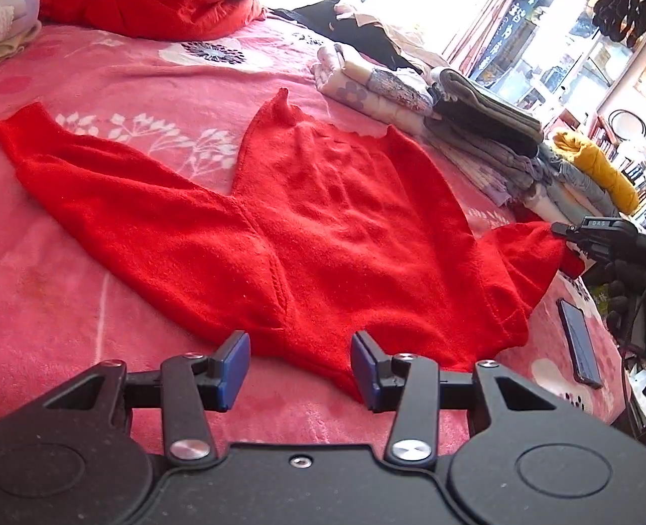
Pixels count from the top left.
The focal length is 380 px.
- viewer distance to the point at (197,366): 99 millimeters.
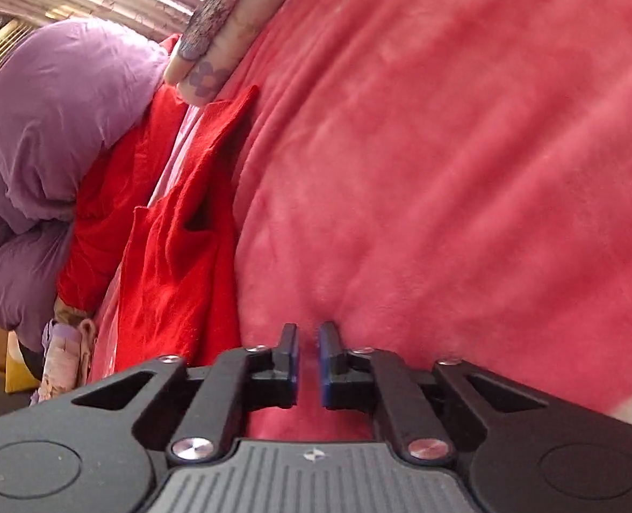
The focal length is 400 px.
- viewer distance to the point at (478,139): 112 millimeters.
